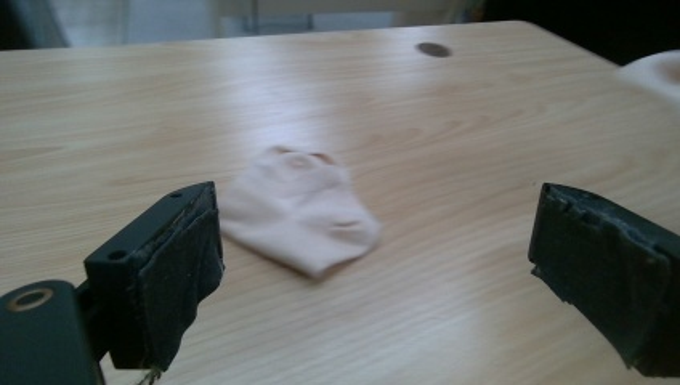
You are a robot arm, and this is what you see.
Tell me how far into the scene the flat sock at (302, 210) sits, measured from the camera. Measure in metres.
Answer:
The camera is 0.229 m from the flat sock at (302, 210).
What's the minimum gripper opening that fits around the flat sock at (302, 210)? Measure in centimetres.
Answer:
10.8 cm wide.
